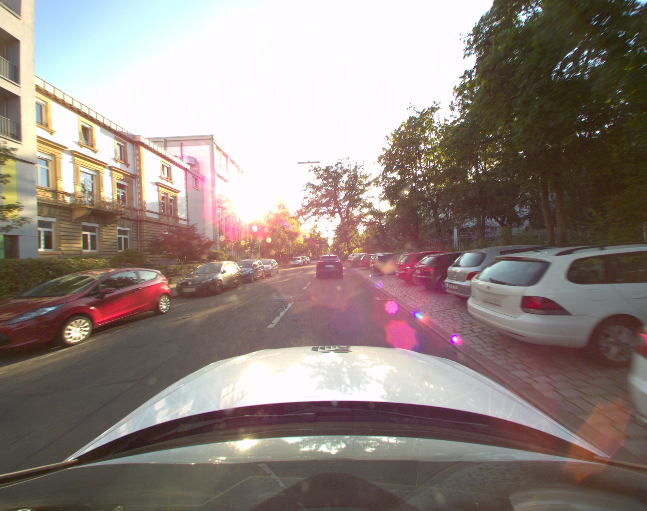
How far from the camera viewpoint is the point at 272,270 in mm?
20514

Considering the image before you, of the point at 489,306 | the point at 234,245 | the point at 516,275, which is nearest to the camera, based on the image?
the point at 516,275

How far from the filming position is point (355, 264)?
29695 millimetres

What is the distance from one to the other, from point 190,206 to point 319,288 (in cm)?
2491

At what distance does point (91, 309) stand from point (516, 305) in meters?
7.84

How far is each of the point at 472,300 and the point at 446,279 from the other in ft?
8.23

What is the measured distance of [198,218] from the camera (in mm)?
30634

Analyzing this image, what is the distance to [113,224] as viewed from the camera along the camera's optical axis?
19.0 metres

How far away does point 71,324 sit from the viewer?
4750mm

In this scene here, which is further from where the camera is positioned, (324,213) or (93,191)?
(324,213)

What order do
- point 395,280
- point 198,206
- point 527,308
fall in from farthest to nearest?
point 198,206
point 395,280
point 527,308

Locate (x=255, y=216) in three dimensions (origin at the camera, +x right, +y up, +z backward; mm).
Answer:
(-12275, 6267, -41135)

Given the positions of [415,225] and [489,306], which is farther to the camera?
[415,225]

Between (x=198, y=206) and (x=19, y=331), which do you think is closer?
(x=19, y=331)

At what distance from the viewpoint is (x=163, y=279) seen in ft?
24.3

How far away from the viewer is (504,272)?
3.71 m

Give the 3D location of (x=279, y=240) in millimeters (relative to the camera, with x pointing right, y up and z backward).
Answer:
(-8149, 2213, -40967)

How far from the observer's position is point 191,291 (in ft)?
33.2

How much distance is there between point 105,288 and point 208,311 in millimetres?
2294

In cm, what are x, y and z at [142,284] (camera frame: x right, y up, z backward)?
(-504, -83, -656)

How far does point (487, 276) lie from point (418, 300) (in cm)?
392

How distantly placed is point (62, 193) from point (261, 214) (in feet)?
94.6

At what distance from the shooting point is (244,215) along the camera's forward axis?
42.6m
